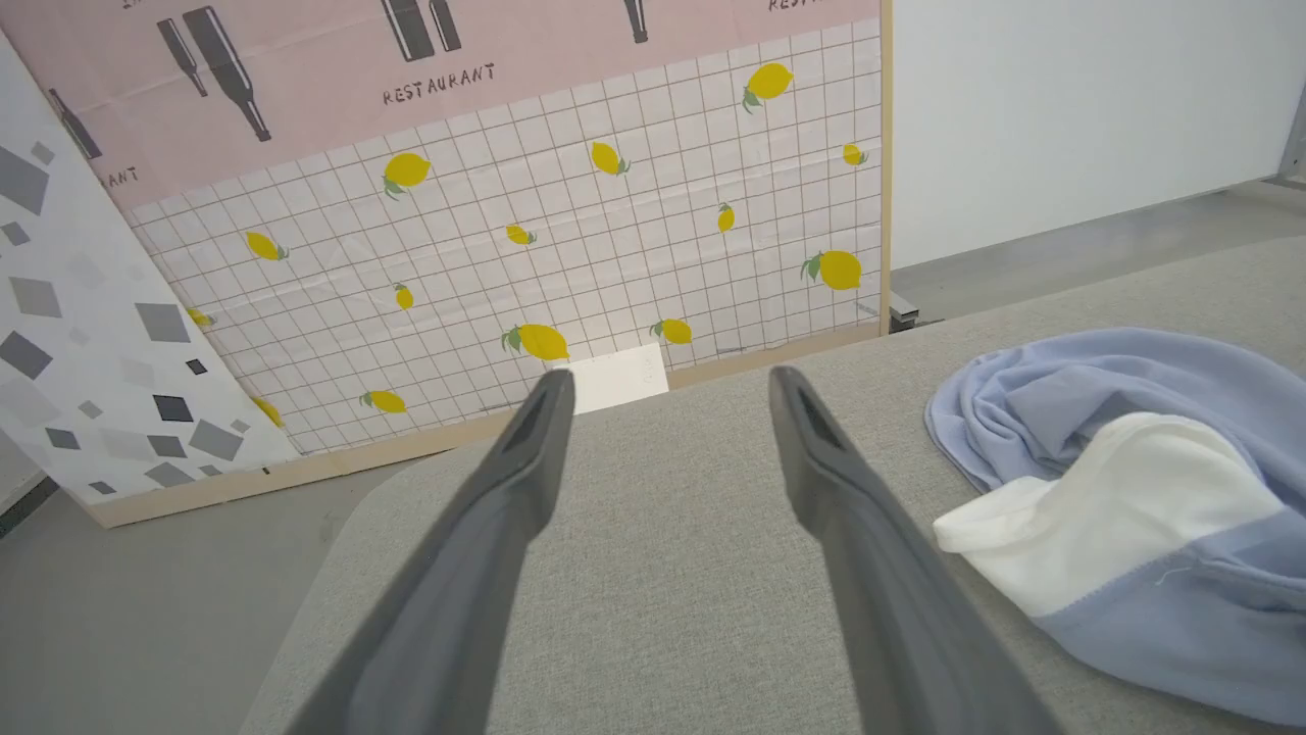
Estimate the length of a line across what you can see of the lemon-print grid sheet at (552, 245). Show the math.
Actual size ≈ 123.0 cm
Opposite edges: (204, 330), (879, 167)
Apparent size = sqrt((879 - 204)^2 + (330 - 167)^2) = 694 px
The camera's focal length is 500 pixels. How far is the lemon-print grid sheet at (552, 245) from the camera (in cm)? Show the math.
Depth = focal length * actual size / apparent size = 500 * 123.0 / 694 = 88.6 cm
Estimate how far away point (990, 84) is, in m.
0.992
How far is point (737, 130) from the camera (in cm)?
81.1
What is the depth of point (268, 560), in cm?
90.2
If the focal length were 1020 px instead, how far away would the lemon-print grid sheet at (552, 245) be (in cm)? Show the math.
Depth = focal length * actual size / apparent size = 1020 * 123.0 / 694 = 180.8 cm
